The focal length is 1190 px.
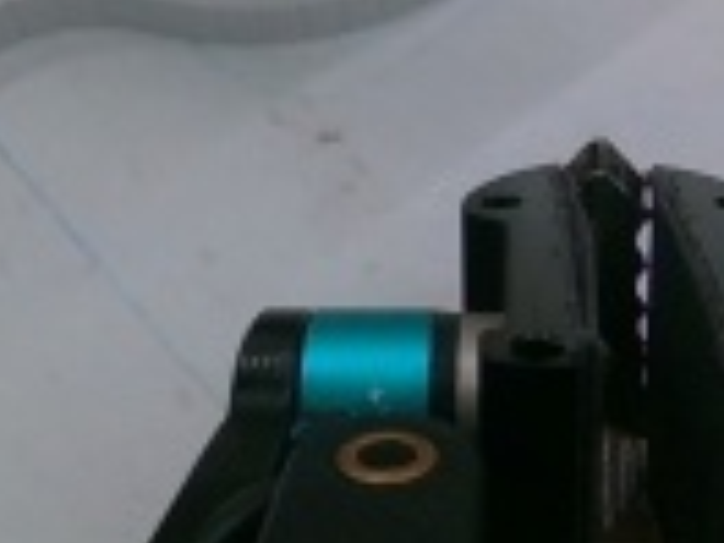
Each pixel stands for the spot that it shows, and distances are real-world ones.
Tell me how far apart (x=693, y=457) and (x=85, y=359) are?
204 mm

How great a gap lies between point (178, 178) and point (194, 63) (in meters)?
0.032

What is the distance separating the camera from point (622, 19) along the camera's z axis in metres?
0.298

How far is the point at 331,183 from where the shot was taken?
0.287 m

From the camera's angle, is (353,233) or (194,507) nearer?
(194,507)

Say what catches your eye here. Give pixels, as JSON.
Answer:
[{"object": "key", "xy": [611, 227]}]

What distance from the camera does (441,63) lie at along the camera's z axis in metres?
0.297

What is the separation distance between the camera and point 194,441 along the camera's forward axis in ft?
0.873

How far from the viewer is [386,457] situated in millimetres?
76

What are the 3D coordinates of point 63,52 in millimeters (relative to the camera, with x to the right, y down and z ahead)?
(-74, -55, 306)

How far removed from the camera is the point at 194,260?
0.282 m

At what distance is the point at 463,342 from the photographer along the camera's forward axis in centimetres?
8.9

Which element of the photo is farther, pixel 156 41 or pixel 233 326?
pixel 156 41

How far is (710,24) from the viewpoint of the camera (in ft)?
0.970

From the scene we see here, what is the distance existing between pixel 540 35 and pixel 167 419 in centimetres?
13.0

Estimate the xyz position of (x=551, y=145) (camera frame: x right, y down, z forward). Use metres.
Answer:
(0.047, -0.031, 0.286)

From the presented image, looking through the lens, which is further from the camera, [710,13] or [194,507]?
[710,13]
